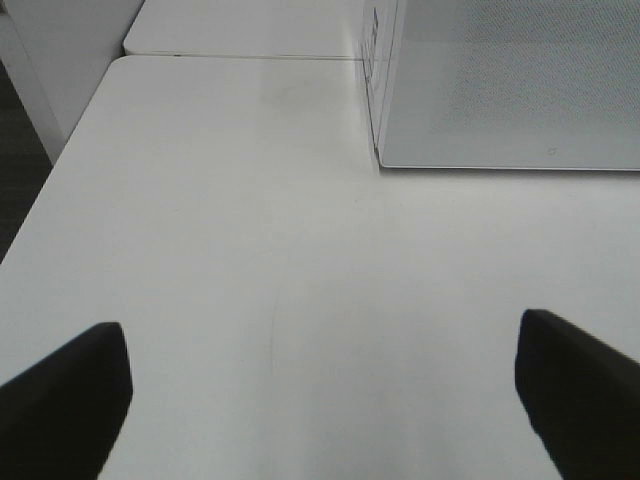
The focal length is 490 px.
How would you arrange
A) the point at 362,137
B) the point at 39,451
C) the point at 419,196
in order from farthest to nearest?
the point at 362,137 > the point at 419,196 > the point at 39,451

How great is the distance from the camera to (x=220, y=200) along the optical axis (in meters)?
0.502

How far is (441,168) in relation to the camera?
539mm

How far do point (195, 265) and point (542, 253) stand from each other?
320 mm

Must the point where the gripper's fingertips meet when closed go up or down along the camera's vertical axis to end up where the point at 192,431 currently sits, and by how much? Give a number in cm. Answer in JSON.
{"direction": "down", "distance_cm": 11.7}

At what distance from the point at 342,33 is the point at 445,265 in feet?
1.444

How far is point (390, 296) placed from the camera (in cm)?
42.7

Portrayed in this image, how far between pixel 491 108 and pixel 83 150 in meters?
0.432

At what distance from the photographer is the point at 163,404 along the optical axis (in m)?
0.359

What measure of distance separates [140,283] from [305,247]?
0.149 metres

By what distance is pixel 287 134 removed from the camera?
577 millimetres

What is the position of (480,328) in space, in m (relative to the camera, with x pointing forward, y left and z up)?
(0.408, -0.133, -0.091)

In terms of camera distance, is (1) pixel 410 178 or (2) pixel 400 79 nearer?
(2) pixel 400 79

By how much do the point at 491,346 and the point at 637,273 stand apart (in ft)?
0.546

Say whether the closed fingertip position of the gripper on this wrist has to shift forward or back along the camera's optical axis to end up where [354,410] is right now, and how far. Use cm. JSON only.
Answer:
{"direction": "forward", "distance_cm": 23.8}

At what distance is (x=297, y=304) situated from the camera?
0.419 m

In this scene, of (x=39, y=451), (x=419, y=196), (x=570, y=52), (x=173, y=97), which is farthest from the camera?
(x=173, y=97)

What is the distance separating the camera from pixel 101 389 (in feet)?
0.349

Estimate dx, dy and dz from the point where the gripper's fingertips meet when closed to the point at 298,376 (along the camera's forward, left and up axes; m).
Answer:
(0.255, 0.015, -0.088)

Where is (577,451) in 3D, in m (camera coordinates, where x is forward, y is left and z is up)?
(0.097, -0.051, -0.046)

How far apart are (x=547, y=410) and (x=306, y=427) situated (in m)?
0.270

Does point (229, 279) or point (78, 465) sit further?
point (229, 279)

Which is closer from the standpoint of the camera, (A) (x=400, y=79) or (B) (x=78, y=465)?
(B) (x=78, y=465)

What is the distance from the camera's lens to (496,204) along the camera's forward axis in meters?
0.506

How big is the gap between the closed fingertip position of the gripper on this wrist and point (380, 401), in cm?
26.8

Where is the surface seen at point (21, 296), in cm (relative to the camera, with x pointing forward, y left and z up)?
(41.9, 24.9, -6.6)

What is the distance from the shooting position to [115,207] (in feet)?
1.616
